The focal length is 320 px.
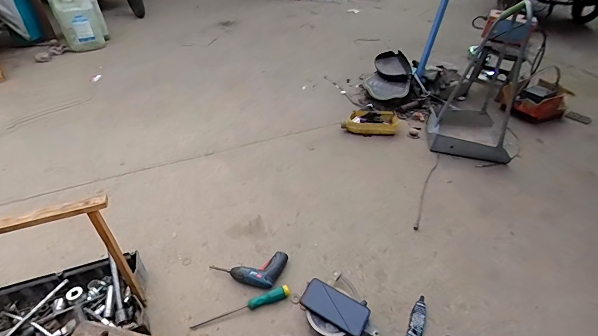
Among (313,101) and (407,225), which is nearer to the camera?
(407,225)

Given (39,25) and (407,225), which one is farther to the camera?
(39,25)

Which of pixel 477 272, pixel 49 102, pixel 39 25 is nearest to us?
pixel 477 272

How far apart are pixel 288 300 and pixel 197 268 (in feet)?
0.92

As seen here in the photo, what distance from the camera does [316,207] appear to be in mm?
1100

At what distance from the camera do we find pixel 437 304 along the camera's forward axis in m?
0.82

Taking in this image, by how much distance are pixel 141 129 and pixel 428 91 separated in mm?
1329

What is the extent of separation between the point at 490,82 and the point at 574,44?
28.3cm

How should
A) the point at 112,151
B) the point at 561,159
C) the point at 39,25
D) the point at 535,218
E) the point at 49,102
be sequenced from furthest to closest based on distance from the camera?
the point at 39,25 > the point at 49,102 > the point at 112,151 > the point at 561,159 > the point at 535,218

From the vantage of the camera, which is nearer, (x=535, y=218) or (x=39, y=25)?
(x=535, y=218)

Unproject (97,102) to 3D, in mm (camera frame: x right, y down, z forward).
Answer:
(-986, -321, 1589)

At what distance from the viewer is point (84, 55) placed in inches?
79.91

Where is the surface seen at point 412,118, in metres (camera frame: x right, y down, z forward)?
(0.508, -0.221, 1.445)

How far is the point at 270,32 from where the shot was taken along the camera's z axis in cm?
214.7

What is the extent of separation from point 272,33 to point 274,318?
1.85 metres

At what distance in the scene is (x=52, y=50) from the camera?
6.664 feet

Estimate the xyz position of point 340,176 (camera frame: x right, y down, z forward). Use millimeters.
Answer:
(158, 33, 1212)

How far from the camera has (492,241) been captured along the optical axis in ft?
3.13

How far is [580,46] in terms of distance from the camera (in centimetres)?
115.6

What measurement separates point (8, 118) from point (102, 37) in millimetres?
893

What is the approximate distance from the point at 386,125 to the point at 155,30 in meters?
1.90

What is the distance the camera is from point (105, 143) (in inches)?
54.49

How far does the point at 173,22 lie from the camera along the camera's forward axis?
2.52m
